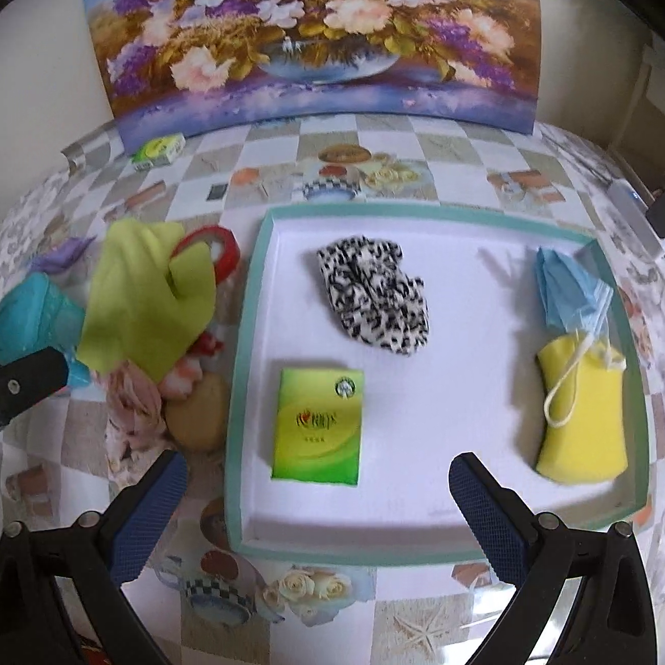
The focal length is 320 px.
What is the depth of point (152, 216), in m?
0.28
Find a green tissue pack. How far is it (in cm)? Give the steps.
Pixel: (318, 427)
Endpoints: (314, 482), (322, 368)
Size in the image = sqrt((322 - 314)^2 + (482 - 368)^2) = 114 px
Actual size ≈ 6.3 cm
Depth = focal length * actual size / size in the image = 320 * 6.3 / 114 = 17.7 cm
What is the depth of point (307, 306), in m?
0.22
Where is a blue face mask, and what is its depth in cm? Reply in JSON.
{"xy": [569, 287], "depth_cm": 16.6}
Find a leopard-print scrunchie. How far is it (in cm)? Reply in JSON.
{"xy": [374, 300], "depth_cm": 17.8}
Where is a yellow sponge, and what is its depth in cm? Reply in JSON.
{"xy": [581, 415], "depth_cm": 14.2}
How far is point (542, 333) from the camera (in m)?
0.19
